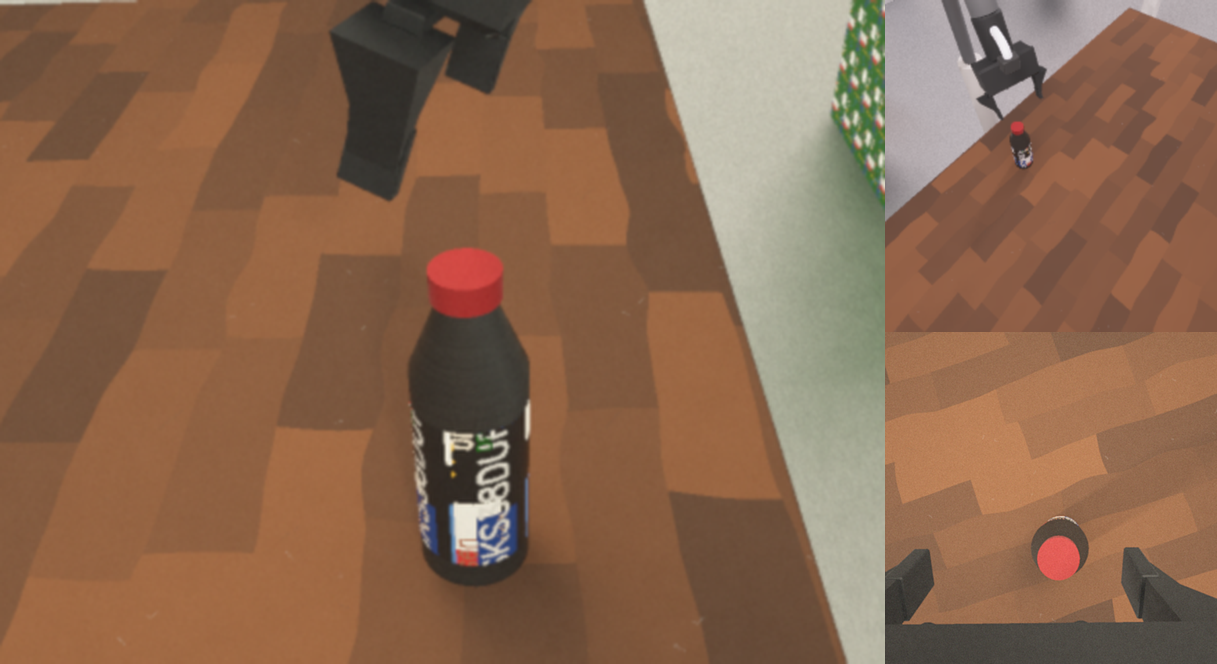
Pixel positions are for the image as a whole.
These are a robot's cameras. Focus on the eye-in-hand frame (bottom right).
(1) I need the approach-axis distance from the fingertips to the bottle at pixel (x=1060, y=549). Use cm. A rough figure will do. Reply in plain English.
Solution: In the gripper's forward direction, the gap from the tips to the bottle at pixel (x=1060, y=549) measures 6 cm.
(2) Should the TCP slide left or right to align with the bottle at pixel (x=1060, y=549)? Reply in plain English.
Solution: Aligning the TCP with the bottle at pixel (x=1060, y=549) requires a shift to the right.
